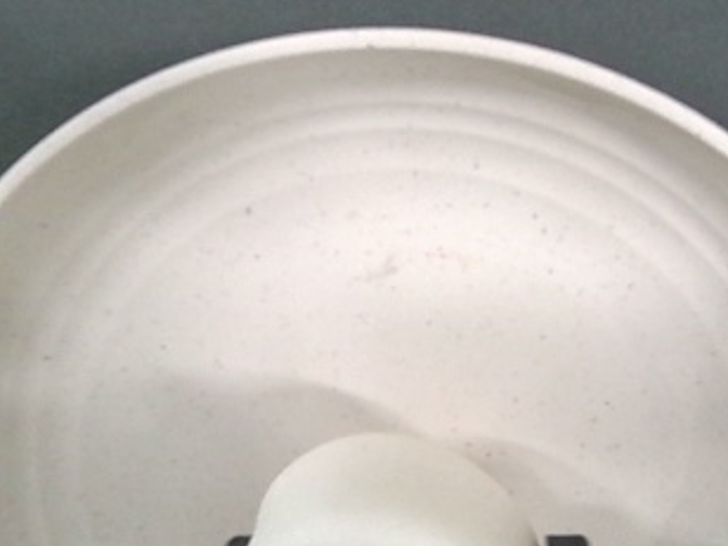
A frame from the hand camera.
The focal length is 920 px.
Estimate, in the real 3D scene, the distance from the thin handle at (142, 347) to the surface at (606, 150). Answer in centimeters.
Thin handle not found.
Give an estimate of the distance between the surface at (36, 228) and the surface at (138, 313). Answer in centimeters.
2.5 cm.
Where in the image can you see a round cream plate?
(412, 291)
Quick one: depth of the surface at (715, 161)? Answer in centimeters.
15.3 cm.
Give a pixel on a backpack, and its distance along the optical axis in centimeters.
No backpack in view.
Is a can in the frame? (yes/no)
No.
